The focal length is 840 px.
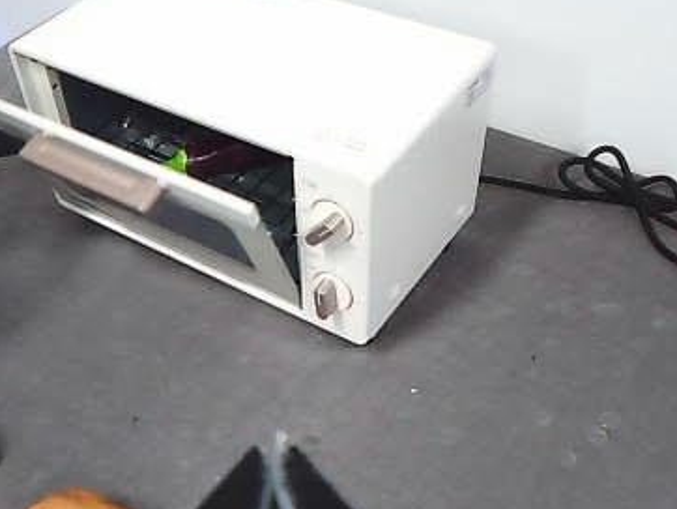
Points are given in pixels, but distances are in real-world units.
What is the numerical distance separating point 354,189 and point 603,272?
0.32 meters

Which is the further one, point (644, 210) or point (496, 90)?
point (496, 90)

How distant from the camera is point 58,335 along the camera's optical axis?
2.412 feet

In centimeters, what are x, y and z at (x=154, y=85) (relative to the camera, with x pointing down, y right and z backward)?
(-13.3, -14.5, -66.2)

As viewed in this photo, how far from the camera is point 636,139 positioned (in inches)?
34.89

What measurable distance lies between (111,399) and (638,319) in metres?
0.46

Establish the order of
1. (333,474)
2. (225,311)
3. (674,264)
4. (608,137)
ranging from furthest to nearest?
(608,137)
(674,264)
(225,311)
(333,474)

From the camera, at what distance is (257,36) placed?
71.5 centimetres

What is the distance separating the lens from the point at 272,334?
29.25 inches

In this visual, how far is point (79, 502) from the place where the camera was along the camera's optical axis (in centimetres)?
56.3

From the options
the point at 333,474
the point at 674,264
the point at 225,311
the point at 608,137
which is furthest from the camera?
the point at 608,137

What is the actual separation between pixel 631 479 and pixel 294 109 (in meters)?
0.38

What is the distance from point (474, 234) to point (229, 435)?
32.7 cm

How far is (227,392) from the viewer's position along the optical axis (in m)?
0.69

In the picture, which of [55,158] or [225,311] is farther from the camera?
[225,311]

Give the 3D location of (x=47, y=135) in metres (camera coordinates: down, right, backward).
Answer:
(-0.097, -0.237, -0.679)

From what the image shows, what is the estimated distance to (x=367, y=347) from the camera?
2.411 ft

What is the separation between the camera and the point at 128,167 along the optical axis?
2.139ft

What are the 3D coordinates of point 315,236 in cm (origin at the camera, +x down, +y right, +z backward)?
(-1.3, -1.7, -62.0)

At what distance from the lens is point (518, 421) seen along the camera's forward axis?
68.2 centimetres

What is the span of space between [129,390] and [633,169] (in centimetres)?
56.3

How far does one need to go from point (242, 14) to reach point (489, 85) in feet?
0.72

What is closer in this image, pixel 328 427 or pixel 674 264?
pixel 328 427
